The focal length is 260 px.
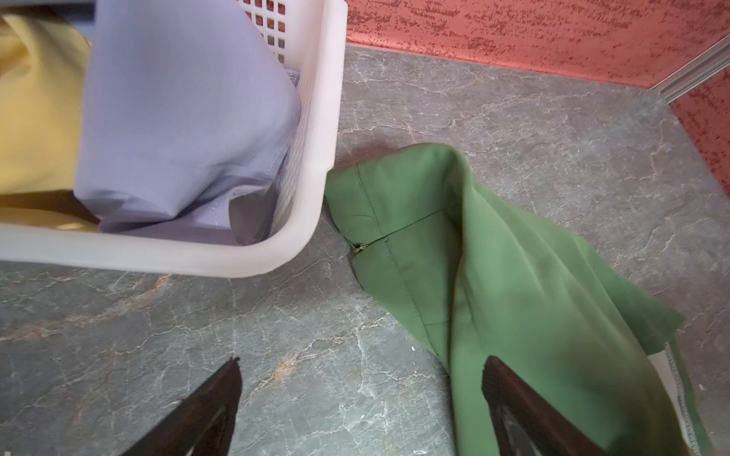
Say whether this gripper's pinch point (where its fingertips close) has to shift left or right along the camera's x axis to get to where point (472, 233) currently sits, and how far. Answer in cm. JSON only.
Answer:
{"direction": "right", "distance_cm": 8.0}

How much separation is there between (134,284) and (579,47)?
66.3 cm

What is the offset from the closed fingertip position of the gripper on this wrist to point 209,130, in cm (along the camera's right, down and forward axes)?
(-7.4, -9.3, 2.8)

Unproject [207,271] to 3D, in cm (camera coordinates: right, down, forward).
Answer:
(-6.9, 1.9, 11.4)

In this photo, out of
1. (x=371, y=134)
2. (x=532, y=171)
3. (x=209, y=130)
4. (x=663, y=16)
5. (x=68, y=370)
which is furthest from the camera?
(x=663, y=16)

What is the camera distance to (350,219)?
0.759 ft

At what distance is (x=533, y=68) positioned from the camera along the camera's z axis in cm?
45.2

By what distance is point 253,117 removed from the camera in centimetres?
14.3

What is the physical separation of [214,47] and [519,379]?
0.531ft

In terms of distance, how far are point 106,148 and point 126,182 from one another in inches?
0.69

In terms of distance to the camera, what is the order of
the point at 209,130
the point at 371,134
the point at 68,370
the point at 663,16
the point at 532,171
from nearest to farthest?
1. the point at 209,130
2. the point at 68,370
3. the point at 371,134
4. the point at 532,171
5. the point at 663,16

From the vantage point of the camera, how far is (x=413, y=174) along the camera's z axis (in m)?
0.213

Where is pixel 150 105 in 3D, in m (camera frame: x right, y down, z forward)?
(-0.081, -0.043, 0.098)

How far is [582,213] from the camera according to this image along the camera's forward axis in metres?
0.335

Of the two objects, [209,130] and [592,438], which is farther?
[592,438]

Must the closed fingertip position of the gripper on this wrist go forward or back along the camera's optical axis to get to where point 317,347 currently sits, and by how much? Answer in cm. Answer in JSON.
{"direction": "forward", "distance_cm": 11.2}

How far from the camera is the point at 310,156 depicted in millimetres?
144

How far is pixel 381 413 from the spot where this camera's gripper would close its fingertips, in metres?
0.140

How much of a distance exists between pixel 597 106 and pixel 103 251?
0.631 meters

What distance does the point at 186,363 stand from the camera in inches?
7.24

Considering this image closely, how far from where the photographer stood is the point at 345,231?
0.236m

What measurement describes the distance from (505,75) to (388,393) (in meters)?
0.444

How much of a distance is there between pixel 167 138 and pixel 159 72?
26 mm

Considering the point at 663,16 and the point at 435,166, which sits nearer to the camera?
the point at 435,166

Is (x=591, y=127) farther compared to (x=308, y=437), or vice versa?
(x=591, y=127)

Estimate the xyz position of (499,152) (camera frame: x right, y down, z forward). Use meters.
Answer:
(0.181, -0.091, 0.338)

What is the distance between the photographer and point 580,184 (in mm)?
354
